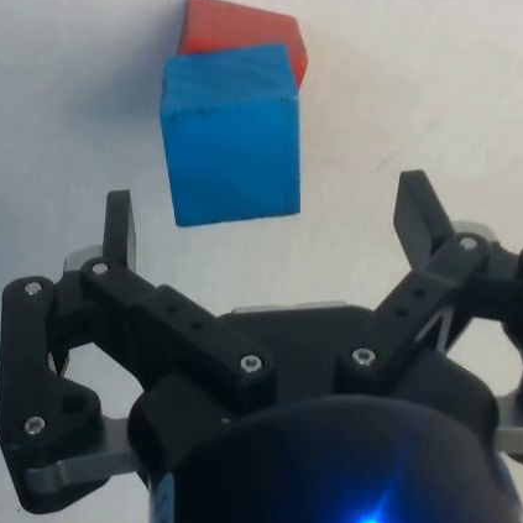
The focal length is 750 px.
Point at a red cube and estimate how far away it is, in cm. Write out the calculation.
Position in the image: (242, 32)
Edges: (185, 20), (307, 55)
Span in pixels = sqrt((307 - 185)^2 + (55 - 20)^2) = 127 px
True span ≈ 5.2 cm
Distance = focal length * true span / span in pixels = 750 * 5.2 / 127 = 30.7 cm
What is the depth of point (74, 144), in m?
0.384
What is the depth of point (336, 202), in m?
0.403
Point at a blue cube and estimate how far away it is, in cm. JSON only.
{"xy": [230, 134], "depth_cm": 24.7}
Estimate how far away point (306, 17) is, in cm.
34.1
